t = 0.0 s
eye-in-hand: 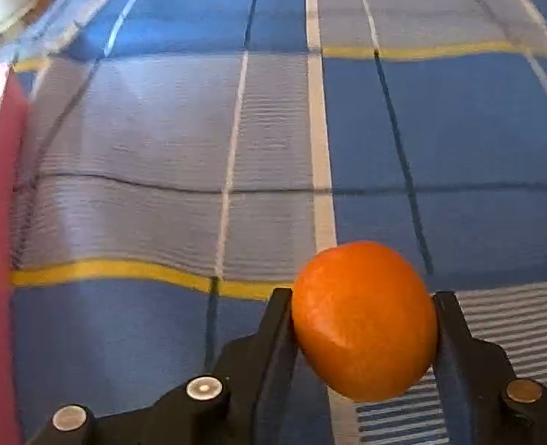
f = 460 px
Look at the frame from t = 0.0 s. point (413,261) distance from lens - 166 millimetres
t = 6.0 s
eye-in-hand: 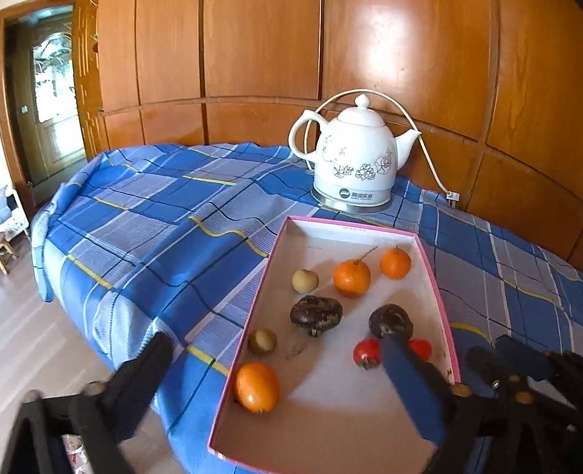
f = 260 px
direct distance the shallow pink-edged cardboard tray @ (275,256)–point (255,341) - 117 millimetres
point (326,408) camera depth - 172 millimetres
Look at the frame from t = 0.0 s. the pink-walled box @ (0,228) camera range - 170 millimetres
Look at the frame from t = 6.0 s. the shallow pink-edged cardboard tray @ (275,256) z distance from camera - 299 millimetres
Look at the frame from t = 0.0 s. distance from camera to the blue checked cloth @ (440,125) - 211 millimetres
